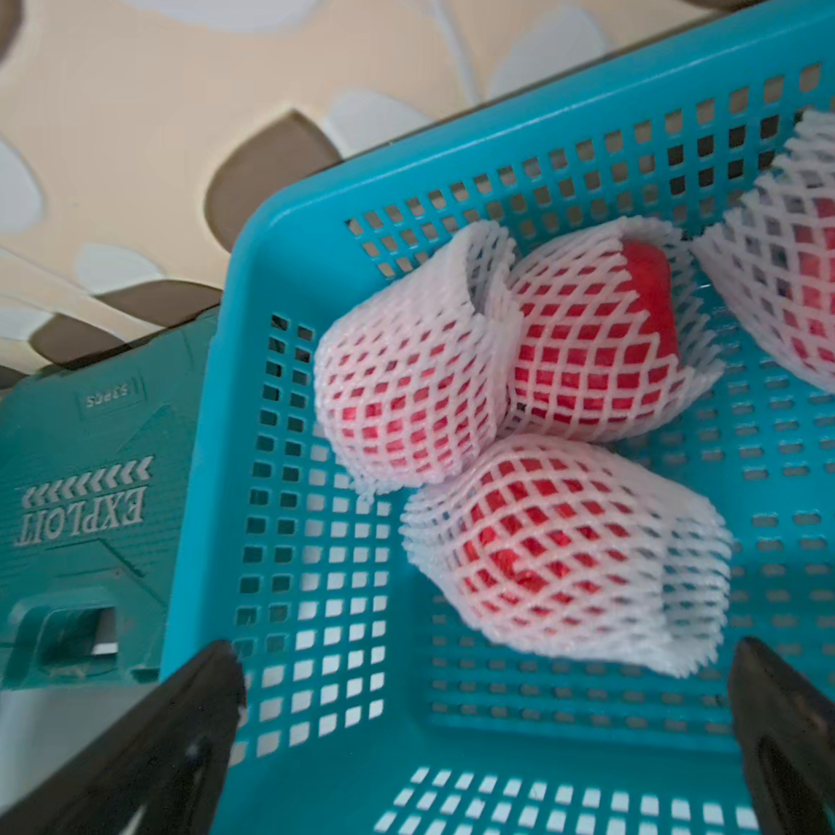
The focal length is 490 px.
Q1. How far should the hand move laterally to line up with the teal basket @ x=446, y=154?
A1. 1.3 cm to the left

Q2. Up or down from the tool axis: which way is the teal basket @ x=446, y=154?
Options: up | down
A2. up

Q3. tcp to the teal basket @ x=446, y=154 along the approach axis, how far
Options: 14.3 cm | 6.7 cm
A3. 14.3 cm

